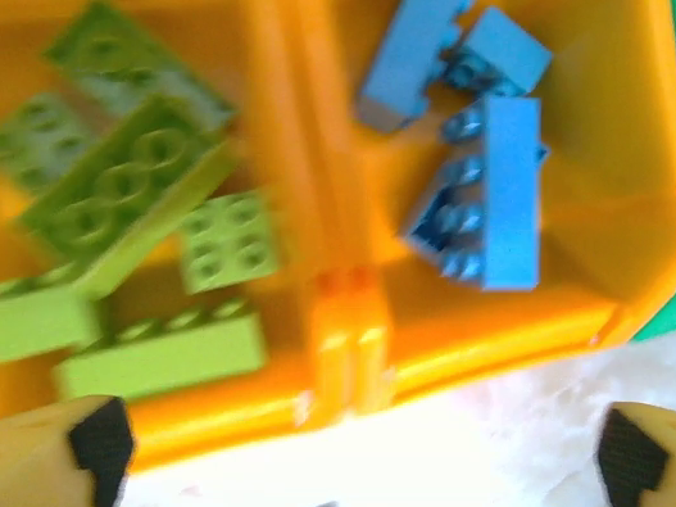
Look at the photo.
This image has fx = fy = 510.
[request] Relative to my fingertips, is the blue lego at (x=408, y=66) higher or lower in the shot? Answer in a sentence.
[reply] The blue lego at (x=408, y=66) is higher in the shot.
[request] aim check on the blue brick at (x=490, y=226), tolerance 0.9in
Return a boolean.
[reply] False
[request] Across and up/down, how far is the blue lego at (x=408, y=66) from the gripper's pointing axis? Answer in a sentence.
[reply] The alignment correction needed for the blue lego at (x=408, y=66) in the gripper's own frame is 1.7cm right and 4.8cm up.
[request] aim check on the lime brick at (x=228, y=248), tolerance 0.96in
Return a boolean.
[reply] False
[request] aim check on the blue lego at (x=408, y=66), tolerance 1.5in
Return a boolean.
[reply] False
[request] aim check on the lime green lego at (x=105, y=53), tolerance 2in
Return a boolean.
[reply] False
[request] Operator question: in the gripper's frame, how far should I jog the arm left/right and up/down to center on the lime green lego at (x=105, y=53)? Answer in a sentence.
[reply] The in-plane displacement from the gripper axis to the lime green lego at (x=105, y=53) amounts to 9.4cm left and 5.3cm up.
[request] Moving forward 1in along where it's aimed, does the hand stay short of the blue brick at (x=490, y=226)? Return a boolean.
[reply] True
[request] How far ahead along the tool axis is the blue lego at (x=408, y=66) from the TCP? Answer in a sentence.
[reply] Ignoring sideways offset, the blue lego at (x=408, y=66) is ahead of the fingertips along the tool axis by 12.5cm.
